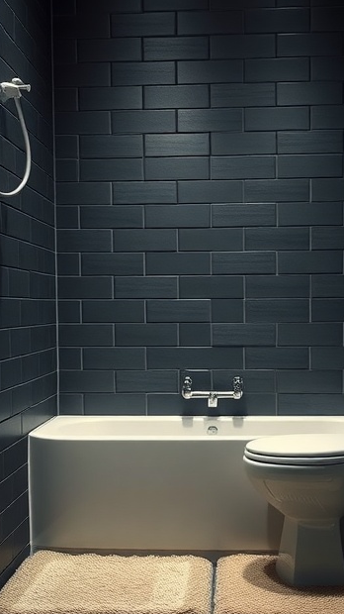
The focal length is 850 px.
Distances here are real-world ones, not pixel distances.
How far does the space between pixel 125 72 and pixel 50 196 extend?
708 mm

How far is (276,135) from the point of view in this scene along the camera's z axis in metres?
4.23

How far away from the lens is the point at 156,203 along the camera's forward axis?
4269mm

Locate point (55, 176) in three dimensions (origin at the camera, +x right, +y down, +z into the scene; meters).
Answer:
(-0.58, -0.64, 4.33)

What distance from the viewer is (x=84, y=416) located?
426 cm

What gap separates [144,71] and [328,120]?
929 millimetres

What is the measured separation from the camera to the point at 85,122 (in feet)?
14.2

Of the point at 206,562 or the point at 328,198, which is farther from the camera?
the point at 328,198

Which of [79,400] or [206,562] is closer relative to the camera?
[206,562]

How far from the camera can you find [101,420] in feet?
13.7

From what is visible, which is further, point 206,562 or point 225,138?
point 225,138

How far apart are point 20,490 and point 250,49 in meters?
2.36

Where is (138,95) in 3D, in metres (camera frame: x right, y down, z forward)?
(-0.16, -1.03, 4.28)

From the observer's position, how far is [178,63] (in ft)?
14.0

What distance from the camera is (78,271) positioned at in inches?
169

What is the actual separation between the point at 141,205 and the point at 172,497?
147 cm

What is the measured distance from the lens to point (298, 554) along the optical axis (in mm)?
3198

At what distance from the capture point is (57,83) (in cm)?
433

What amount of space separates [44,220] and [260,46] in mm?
1347

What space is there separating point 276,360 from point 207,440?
718mm

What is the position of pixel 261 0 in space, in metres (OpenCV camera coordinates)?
(0.44, -1.48, 4.25)
